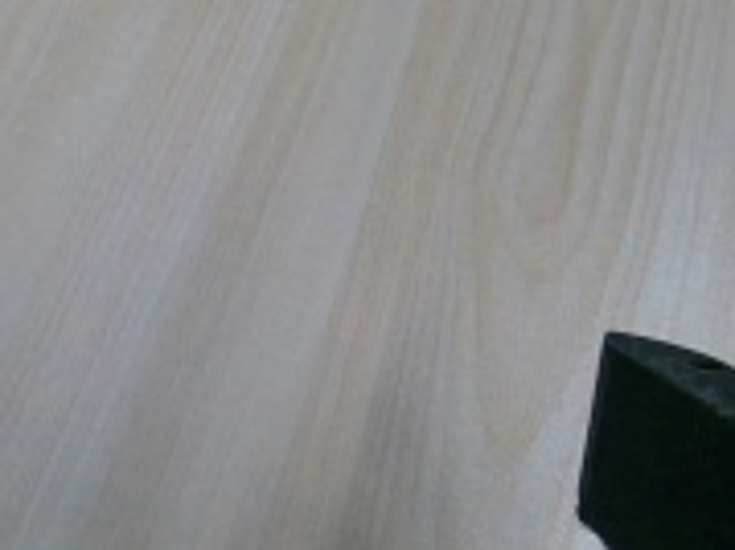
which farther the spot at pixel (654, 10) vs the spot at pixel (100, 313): the spot at pixel (654, 10)
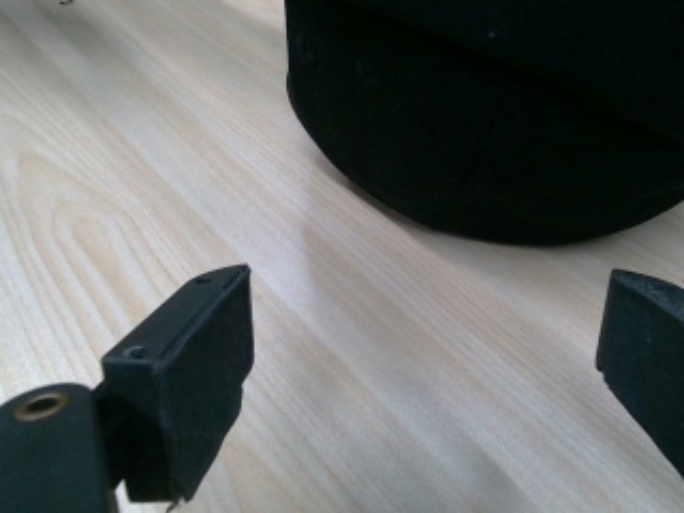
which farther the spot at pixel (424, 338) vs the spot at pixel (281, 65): the spot at pixel (281, 65)
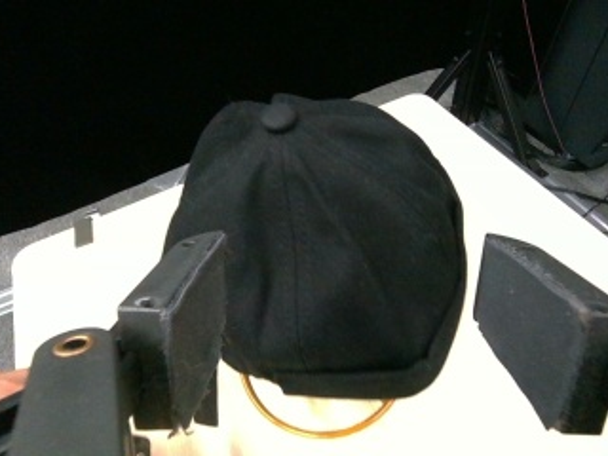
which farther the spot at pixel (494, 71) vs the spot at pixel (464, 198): the spot at pixel (494, 71)
